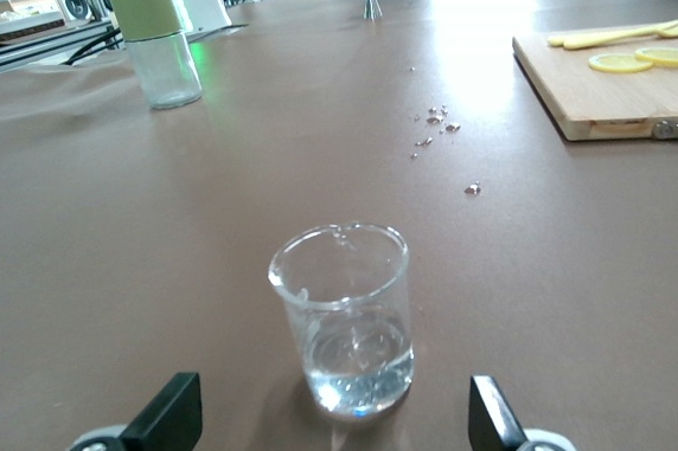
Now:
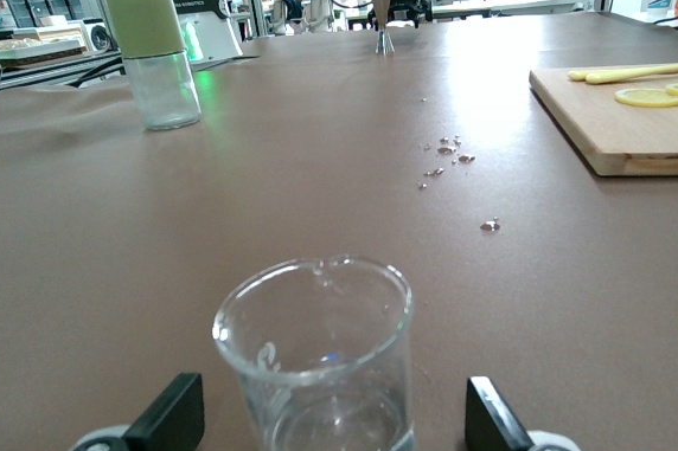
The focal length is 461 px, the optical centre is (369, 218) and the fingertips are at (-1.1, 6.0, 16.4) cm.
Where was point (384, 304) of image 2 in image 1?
[387, 258]
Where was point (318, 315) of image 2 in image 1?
[339, 267]
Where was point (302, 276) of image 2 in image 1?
[326, 238]
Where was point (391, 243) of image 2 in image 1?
[388, 208]
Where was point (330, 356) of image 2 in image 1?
[349, 294]
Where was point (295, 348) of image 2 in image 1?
[324, 292]
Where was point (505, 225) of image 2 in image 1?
[485, 188]
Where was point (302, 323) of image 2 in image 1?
[328, 274]
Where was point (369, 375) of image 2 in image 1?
[378, 310]
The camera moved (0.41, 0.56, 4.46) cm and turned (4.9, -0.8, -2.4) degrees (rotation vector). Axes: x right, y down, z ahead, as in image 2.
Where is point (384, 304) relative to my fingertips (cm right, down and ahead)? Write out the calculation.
In image 1: (387, 258)
Lens distortion: small
Without the rotation = (387, 258) rotated by (-4.9, 0.8, 2.4) degrees = (391, 299)
Shift in x = 391 − 384 = 7 px, too small to triangulate
Depth ≈ 19.5 cm
Right of the camera = (x − centre x) × depth / focal length = (384 − 369) × 19.5 / 461 = 0.6 cm
Down from the camera = (y − centre y) × depth / focal length = (304 − 218) × 19.5 / 461 = 3.6 cm
From the fingertips = (right, down, depth) − fingertips = (0.6, 3.6, 19.5) − (-1.1, 6.0, 16.4) = (1.7, -2.4, 3.1) cm
If I closed now, would that point be between the fingertips? no
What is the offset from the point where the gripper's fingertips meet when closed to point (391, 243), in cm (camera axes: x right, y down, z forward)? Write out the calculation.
In image 1: (388, 208)
Lens distortion: small
Without the rotation = (388, 208) rotated by (-4.9, 0.8, 2.4) degrees = (394, 248)
Shift in y = 248 − 243 = 5 px, too small to triangulate
Depth ≈ 26.0 cm
Right of the camera = (x − centre x) × depth / focal length = (391 − 369) × 26.0 / 461 = 1.2 cm
Down from the camera = (y − centre y) × depth / focal length = (243 − 218) × 26.0 / 461 = 1.4 cm
From the fingertips = (right, down, depth) − fingertips = (1.2, 1.4, 26.0) − (-1.1, 6.0, 16.4) = (2.3, -4.6, 9.6) cm
If I closed now, would that point be between the fingertips? no
